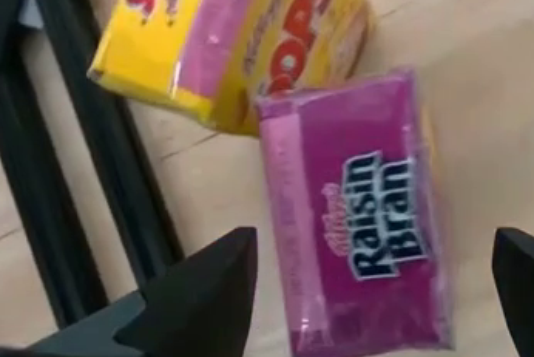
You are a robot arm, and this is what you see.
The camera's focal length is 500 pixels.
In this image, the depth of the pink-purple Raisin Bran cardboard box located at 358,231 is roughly 14.7 centimeters.
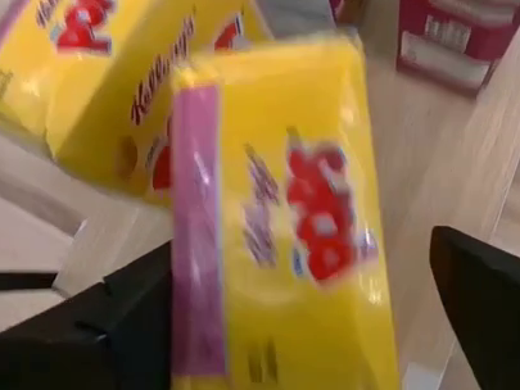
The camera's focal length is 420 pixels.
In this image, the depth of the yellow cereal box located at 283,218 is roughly 7.4 centimeters.
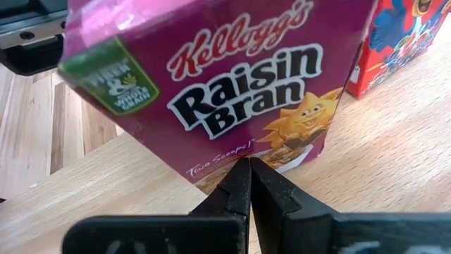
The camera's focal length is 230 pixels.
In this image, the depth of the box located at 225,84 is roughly 6.8 centimeters.
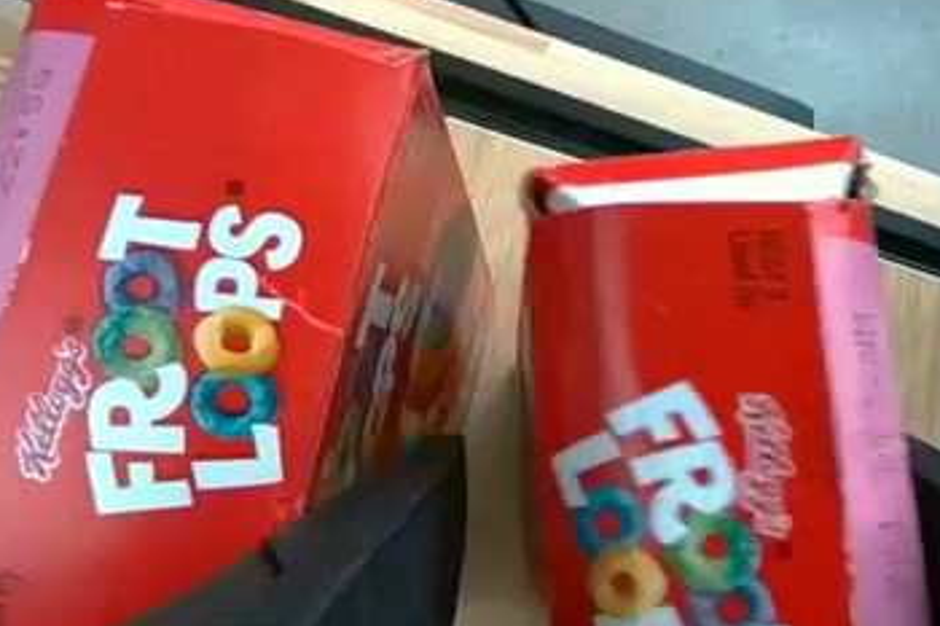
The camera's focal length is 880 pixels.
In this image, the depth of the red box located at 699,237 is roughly 8.5 centimeters.
